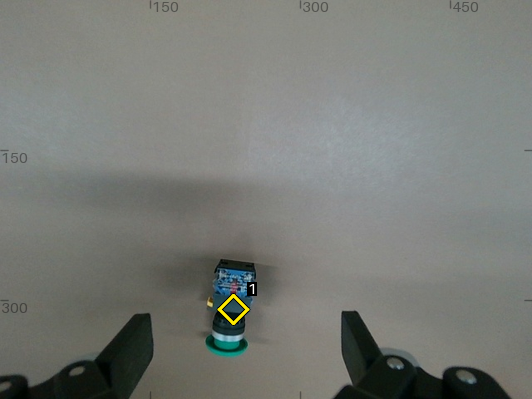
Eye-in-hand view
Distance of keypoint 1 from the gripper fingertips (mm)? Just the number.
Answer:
115
